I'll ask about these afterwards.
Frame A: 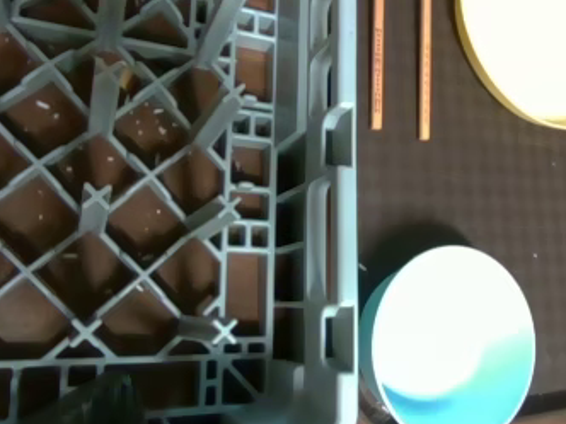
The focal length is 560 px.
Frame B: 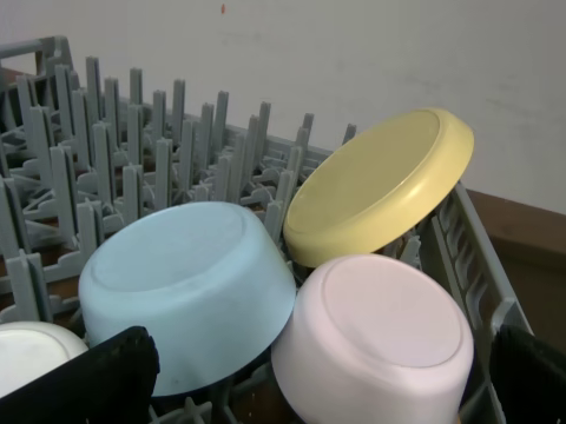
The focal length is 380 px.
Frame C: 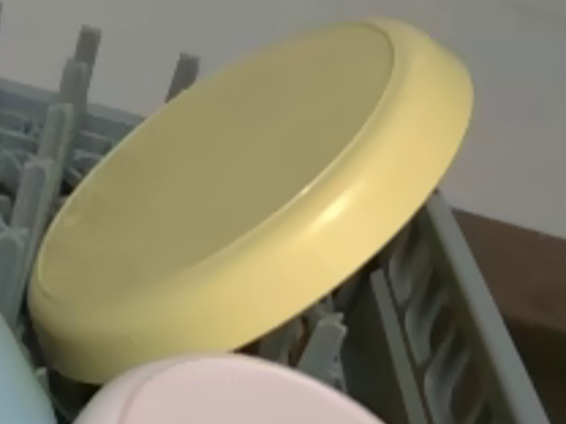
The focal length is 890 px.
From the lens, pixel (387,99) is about 28.6 cm away.
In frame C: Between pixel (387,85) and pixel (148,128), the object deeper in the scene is pixel (148,128).
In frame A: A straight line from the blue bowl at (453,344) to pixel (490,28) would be 25.6 cm long.
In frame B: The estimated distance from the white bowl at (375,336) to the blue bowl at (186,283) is 9.6 cm.
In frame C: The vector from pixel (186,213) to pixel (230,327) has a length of 5.4 cm.
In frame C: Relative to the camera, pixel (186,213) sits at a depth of 29.6 cm.
